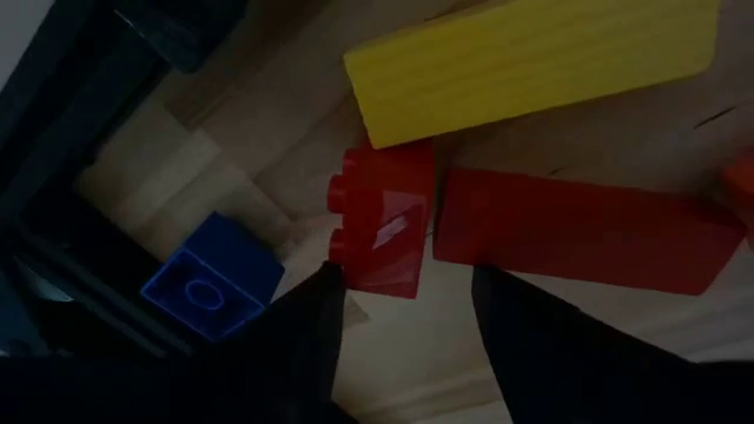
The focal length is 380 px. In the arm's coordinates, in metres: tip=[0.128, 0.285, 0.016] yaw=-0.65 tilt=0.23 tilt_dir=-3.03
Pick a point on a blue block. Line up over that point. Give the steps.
Blue block: at (213, 286)
Going straight down, the gripper lands at: (414, 281)
Offset right in the picture ~ -0.063 m
Offset up in the picture ~ -0.008 m
Picture right, in the arm's axes = (cos(yaw), sin(yaw)) = (cos(-0.65), sin(-0.65)) = (0.796, -0.605)
Picture up, in the arm's axes = (-sin(yaw), cos(yaw)) = (0.605, 0.796)
Move = offset right * picture right + offset up * picture up = -0.063 * (0.796, -0.605) + (-0.008) * (0.605, 0.796) = (-0.055, 0.032) m
New position = tip + move = (0.128, 0.285) + (-0.055, 0.032) = (0.073, 0.317) m
Distance to move = sqrt((-0.055)**2 + 0.032**2) = 0.064 m
Lined up before moving (within 0.02 m)? 0.064 >= 0.02, so no
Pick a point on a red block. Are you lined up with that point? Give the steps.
Red block: at (629, 237)
Going straight down, the gripper lands at: (414, 281)
Offset right in the picture ~ 0.055 m
Offset up in the picture ~ 0.017 m
Picture right, in the arm's axes = (cos(yaw), sin(yaw)) = (cos(-0.65), sin(-0.65)) = (0.796, -0.605)
Picture up, in the arm's axes = (-sin(yaw), cos(yaw)) = (0.605, 0.796)
Move = offset right * picture right + offset up * picture up = 0.055 * (0.796, -0.605) + 0.017 * (0.605, 0.796) = (0.054, -0.020) m
New position = tip + move = (0.128, 0.285) + (0.054, -0.020) = (0.182, 0.265) m
Distance to move = sqrt(0.054**2 + (-0.020)**2) = 0.058 m
Lined up (within 0.02 m)? 0.058 >= 0.02, so no
